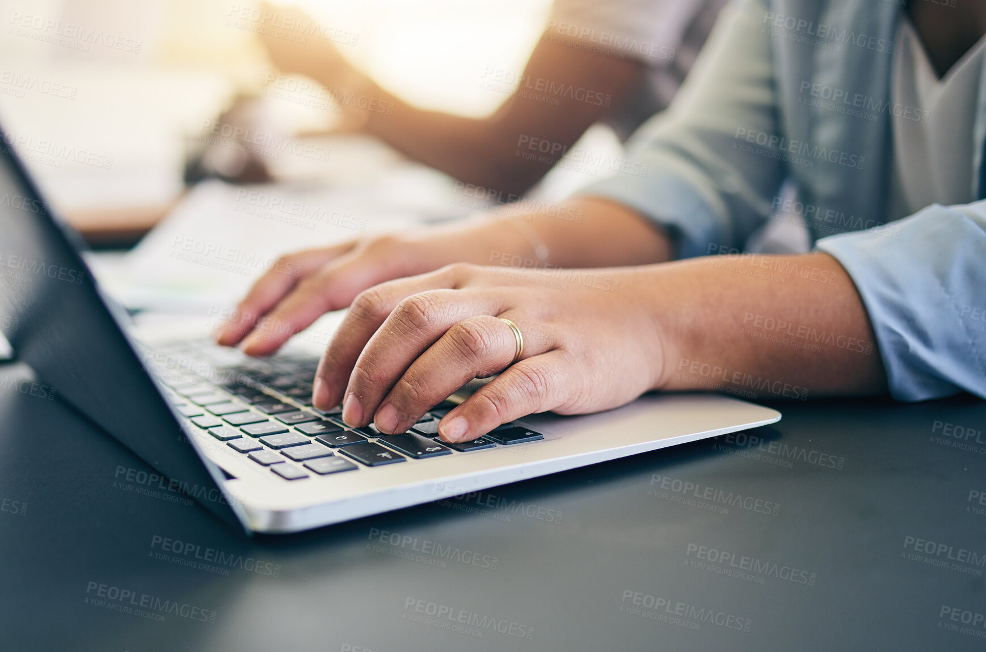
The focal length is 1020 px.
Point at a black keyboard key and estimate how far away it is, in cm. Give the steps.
Pixel: (414, 445)
Edge pixels: (379, 437), (451, 453)
Apparent span = √((451 − 379)² + (453 − 437)²) = 74 px
True span ≈ 2.9 cm
Depth = focal length × true span ÷ apparent span = 1020 × 2.9 ÷ 74 = 40.0 cm
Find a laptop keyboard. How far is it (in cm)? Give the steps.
Pixel: (289, 414)
Edge pixels: (150, 367), (543, 437)
Apparent span = √((543 − 150)² + (437 − 367)²) = 399 px
True span ≈ 17.3 cm
Depth = focal length × true span ÷ apparent span = 1020 × 17.3 ÷ 399 = 44.2 cm
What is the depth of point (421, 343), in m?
0.433
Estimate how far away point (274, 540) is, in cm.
35.2
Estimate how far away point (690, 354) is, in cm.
48.9
